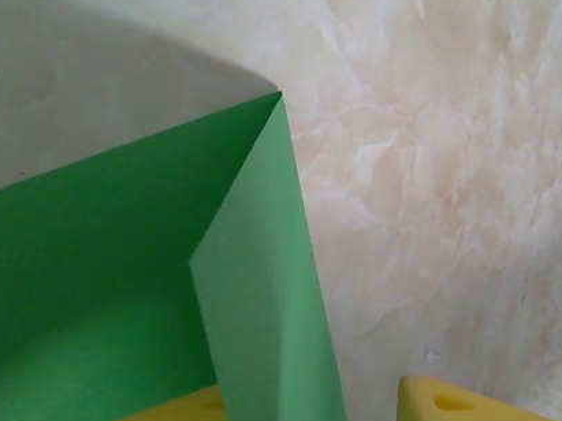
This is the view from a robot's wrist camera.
(1) From this vantage point, how far off is the paper at [69, 297]?
Solution: 11.1 cm
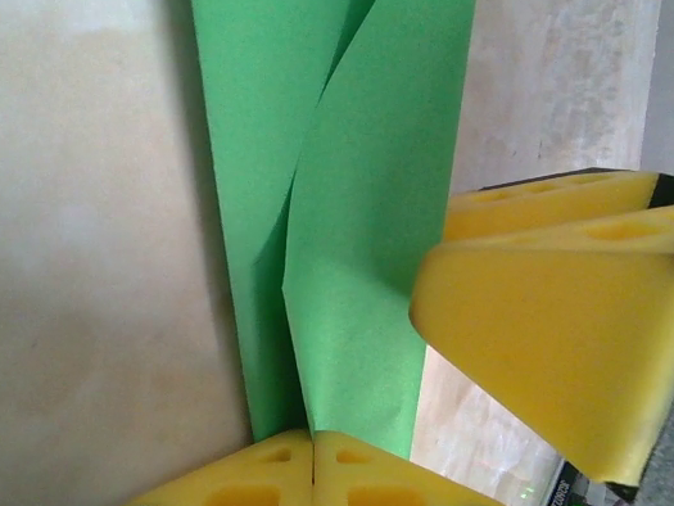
(2) From this vantage point, how far off is the paper at [369, 153]?
Solution: 8.6 cm
